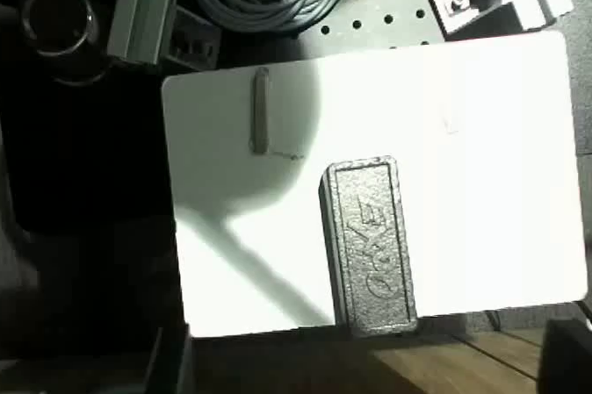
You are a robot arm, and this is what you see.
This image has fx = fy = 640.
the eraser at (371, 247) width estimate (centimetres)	6
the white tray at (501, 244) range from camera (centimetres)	47
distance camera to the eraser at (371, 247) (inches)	18
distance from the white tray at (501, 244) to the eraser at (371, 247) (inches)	4
